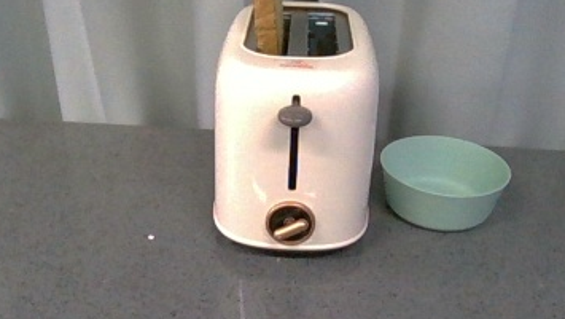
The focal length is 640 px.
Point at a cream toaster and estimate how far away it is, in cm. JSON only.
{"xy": [293, 114], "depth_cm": 44.5}
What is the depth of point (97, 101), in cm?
76.1
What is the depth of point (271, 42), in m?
0.520
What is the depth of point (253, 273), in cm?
52.9
